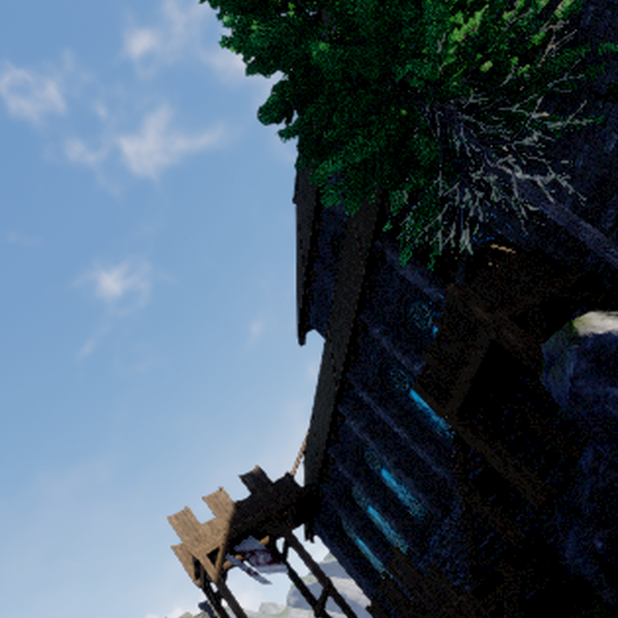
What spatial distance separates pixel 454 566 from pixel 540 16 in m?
16.8

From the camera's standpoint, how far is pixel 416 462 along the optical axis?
22617 millimetres

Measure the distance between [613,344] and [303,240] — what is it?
22358mm

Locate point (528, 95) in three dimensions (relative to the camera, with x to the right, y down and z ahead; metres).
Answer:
(3.85, -3.66, 12.28)

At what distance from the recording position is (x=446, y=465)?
20.9 m

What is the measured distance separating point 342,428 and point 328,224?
337 inches

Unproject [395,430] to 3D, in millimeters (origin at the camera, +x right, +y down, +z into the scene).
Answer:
(3013, 4487, 22256)

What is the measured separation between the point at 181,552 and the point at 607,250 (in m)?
24.7

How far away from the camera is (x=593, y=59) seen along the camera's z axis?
13.4 meters

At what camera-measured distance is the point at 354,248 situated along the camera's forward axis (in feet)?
73.0

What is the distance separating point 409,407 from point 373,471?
4928mm

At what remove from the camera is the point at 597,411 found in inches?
364

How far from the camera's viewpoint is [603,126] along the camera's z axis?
1360 cm

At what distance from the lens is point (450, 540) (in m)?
21.6

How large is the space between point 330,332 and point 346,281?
3662 millimetres

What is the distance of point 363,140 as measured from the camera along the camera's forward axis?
12.2 m

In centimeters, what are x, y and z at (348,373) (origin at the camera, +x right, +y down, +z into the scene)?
(139, 260, 2358)

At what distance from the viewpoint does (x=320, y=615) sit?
89.1ft
